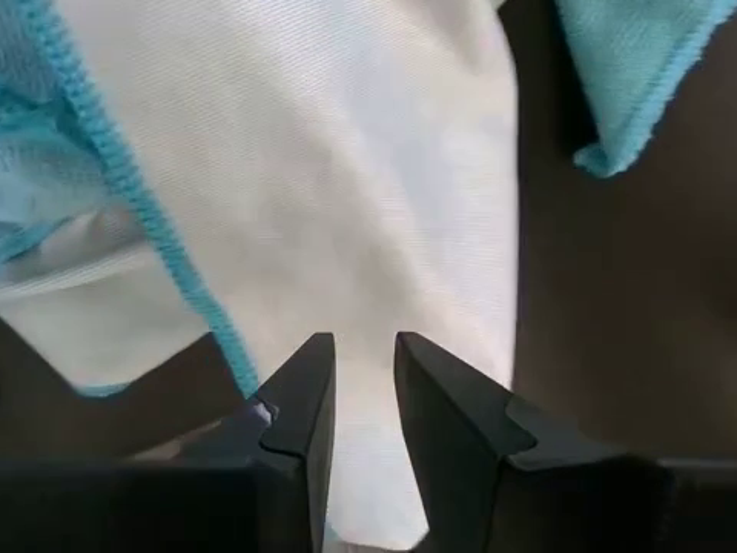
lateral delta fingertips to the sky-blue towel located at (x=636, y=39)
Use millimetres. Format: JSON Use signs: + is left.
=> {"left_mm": -81}
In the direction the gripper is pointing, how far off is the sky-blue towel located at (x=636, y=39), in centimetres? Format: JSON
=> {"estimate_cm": 6.7}
